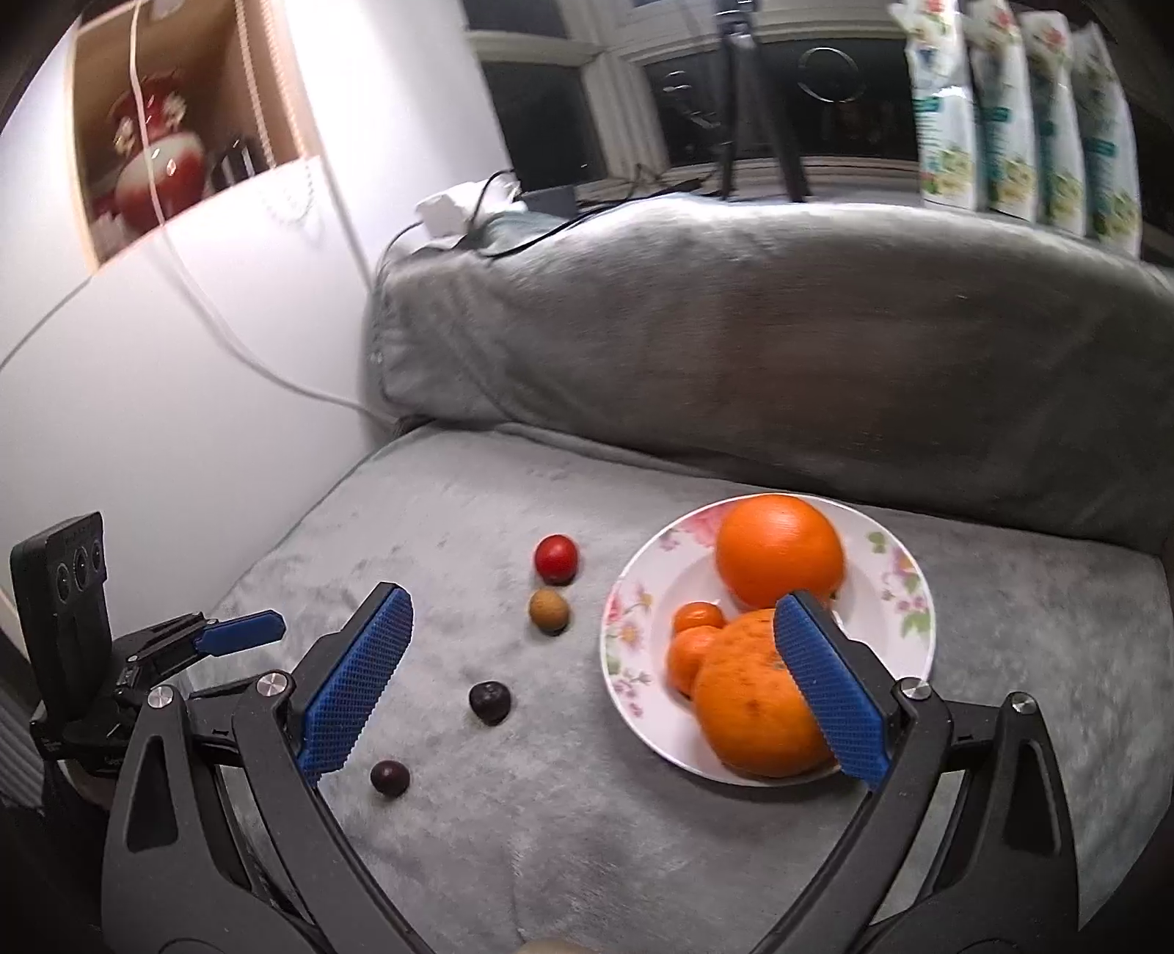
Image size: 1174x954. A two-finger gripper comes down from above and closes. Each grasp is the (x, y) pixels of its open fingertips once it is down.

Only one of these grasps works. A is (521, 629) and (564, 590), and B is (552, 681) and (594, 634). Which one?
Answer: A

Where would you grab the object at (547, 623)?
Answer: [[519, 632], [583, 598]]

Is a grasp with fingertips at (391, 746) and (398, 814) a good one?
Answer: Yes

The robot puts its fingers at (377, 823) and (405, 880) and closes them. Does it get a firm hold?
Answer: No

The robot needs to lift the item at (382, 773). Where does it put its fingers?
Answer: [[379, 809], [408, 749]]

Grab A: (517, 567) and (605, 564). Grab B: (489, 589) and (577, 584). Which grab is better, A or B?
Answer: A

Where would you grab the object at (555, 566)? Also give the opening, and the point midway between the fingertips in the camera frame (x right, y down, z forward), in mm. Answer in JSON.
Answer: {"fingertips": [[525, 580], [594, 550]], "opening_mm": 53, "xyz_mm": [-21, 71, 307]}

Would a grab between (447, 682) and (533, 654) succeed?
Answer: No

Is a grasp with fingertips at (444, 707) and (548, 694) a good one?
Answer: Yes

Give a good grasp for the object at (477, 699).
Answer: [[466, 729], [520, 678]]

